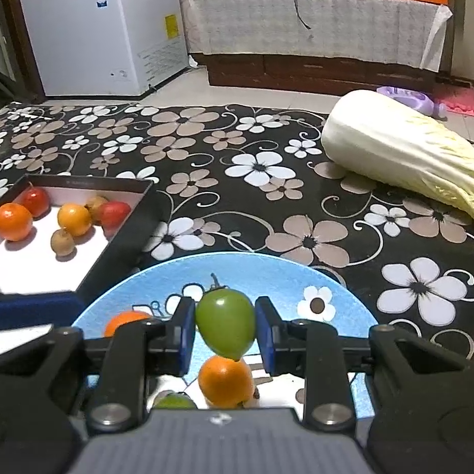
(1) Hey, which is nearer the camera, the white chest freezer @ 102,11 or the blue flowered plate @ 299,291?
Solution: blue flowered plate
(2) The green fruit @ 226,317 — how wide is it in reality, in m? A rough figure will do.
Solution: 0.03
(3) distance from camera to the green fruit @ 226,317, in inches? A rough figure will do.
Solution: 5
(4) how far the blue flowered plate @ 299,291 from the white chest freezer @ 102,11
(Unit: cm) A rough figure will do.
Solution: 189
